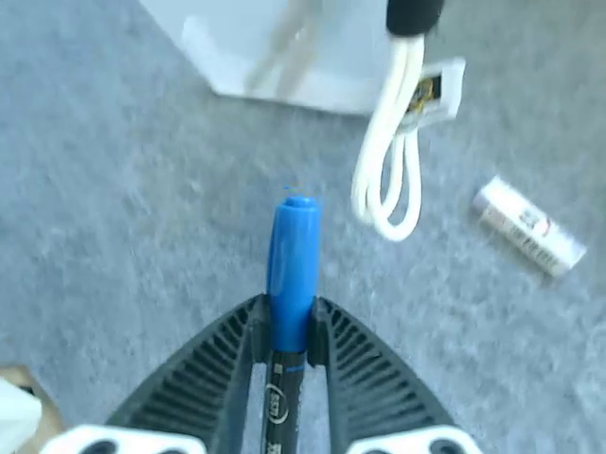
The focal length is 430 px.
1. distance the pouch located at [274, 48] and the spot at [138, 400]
198 mm
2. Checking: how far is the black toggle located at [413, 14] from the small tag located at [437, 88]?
38 mm
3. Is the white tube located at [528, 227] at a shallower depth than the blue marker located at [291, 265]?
no
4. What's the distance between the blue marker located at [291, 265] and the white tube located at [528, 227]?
161 mm
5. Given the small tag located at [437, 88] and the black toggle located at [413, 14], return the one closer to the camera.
the black toggle
